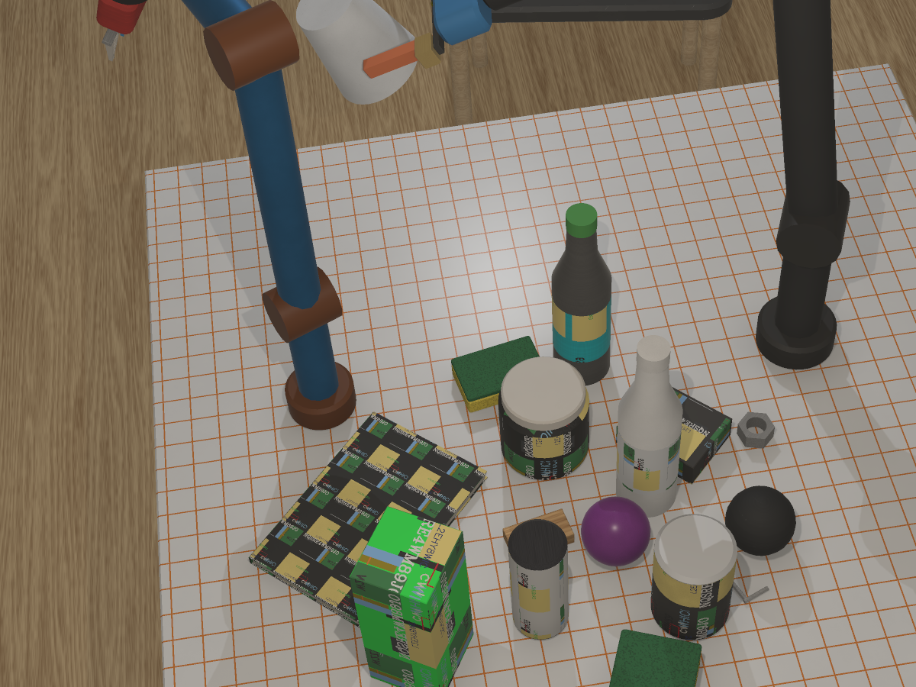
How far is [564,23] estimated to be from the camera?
3101 millimetres

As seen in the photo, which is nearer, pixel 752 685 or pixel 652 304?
pixel 752 685

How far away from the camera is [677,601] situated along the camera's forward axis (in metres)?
1.493

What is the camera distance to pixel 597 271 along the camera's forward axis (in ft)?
5.315

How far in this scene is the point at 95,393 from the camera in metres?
2.616

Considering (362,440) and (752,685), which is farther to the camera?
(362,440)

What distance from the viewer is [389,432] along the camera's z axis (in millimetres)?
1702

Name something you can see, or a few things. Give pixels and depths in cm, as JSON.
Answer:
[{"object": "bottle", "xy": [649, 431], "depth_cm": 152.3}, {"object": "box", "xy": [413, 601], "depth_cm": 138.4}]

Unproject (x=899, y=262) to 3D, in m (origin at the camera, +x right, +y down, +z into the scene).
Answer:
(0.485, -0.088, 1.819)

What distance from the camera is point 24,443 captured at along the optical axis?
2.562 metres

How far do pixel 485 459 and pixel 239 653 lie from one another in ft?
1.042

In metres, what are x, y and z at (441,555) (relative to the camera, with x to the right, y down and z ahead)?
(-0.014, 0.180, 1.407)

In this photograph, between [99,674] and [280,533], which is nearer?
[280,533]

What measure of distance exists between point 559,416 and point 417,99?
150.0cm

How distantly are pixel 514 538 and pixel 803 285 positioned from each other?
41.7 centimetres

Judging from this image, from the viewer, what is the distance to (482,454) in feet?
5.550

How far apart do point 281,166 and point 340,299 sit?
0.411 m

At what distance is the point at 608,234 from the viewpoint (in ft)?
6.135
